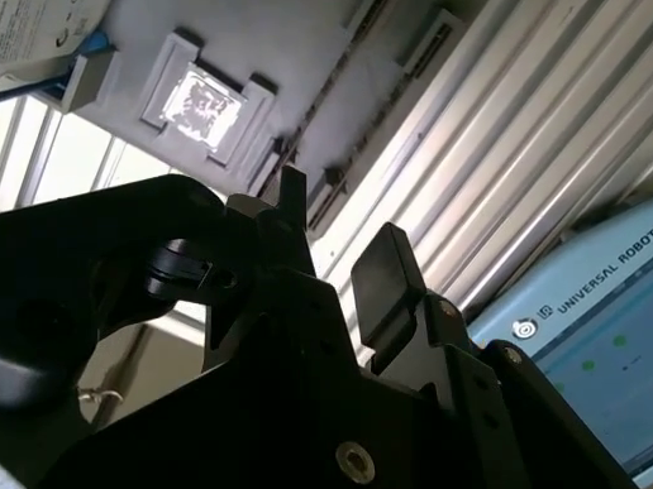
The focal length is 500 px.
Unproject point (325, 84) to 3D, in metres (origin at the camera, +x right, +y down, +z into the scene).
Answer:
(0.000, -0.092, 0.284)

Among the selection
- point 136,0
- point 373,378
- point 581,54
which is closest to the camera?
point 373,378

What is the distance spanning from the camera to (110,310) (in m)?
0.09

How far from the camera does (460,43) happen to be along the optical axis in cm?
28.4

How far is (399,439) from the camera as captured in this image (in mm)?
73

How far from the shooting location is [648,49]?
28.7cm

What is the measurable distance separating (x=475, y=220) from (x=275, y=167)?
0.14 metres

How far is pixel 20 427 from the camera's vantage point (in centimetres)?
6.3

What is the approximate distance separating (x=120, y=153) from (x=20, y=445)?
0.905 ft

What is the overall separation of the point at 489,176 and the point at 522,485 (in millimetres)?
274

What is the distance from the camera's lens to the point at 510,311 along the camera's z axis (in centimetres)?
33.3

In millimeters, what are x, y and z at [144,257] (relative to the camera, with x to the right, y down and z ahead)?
(-33, 2, 91)

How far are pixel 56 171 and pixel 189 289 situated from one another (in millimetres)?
264

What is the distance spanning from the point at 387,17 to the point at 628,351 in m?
0.28

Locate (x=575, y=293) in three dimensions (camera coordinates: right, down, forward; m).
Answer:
(0.162, 0.032, 0.327)

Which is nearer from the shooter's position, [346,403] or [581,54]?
[346,403]

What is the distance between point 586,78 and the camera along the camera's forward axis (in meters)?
0.29

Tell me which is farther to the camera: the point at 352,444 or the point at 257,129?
the point at 257,129

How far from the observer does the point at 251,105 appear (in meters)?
0.28

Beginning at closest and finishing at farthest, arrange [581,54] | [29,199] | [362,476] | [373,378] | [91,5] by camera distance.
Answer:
[362,476] → [373,378] → [91,5] → [581,54] → [29,199]

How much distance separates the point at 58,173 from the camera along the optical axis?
0.31m

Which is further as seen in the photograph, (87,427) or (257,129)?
(257,129)

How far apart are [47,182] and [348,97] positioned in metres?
0.20
